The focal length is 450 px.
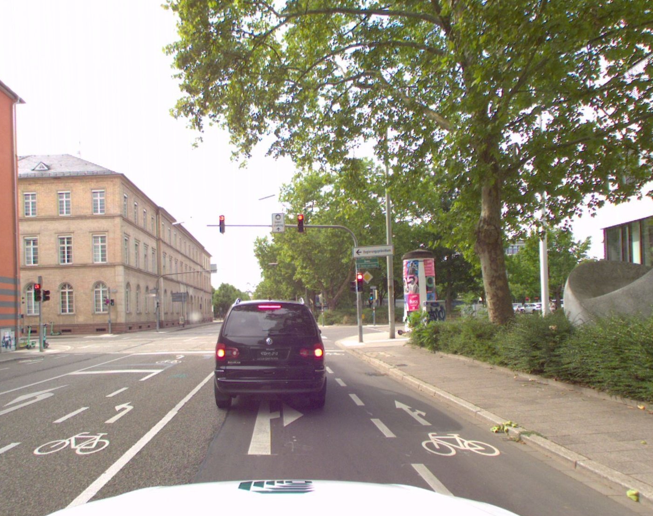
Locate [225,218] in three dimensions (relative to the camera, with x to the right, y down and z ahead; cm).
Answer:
(-480, -178, 2082)

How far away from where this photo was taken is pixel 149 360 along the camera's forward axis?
46.6ft

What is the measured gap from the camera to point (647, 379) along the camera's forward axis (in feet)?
20.4

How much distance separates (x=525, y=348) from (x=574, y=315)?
3.30 feet

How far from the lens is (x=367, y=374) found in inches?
435

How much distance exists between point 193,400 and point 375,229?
35979 mm

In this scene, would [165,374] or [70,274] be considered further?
[70,274]

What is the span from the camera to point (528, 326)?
30.1 feet

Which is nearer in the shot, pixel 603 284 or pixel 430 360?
pixel 603 284

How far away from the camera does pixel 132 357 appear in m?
15.2

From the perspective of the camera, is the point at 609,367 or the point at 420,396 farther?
the point at 420,396

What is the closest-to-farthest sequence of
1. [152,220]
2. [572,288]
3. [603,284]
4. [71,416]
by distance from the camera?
[71,416]
[572,288]
[603,284]
[152,220]

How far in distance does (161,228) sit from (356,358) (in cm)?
4174

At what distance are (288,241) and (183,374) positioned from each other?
33.2 m

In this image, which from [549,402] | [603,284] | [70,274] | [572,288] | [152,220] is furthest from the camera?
[152,220]

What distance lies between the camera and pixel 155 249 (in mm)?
48341

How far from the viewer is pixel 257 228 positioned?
69.2ft

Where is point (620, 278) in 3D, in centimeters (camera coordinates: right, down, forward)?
(565, 46, 968)

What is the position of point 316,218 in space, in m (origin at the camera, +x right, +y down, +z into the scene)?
(-1.29, -3.61, 44.11)

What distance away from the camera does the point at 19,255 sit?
20587mm

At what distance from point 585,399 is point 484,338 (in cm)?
422

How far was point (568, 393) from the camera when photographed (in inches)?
293

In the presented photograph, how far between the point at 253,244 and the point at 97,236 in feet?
96.4
